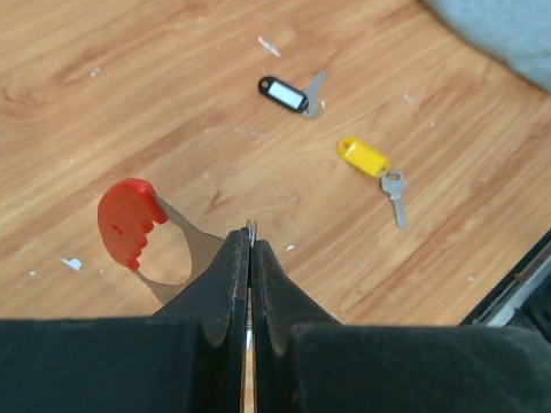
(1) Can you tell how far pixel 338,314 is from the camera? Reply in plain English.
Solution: Measured from the camera, pixel 338,314 is 36.4 centimeters away.
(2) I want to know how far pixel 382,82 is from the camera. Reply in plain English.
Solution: The range from the camera to pixel 382,82 is 43.2 centimeters.
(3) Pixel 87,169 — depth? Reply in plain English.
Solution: The distance from the camera to pixel 87,169 is 34.3 centimeters.
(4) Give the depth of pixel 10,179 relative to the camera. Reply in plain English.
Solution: Relative to the camera, pixel 10,179 sits at a depth of 32.6 centimeters.
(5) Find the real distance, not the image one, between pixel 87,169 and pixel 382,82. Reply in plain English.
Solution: Pixel 382,82 lies at a distance from pixel 87,169 of about 28.0 centimeters.
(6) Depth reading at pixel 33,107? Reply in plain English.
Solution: Relative to the camera, pixel 33,107 sits at a depth of 34.4 centimeters.
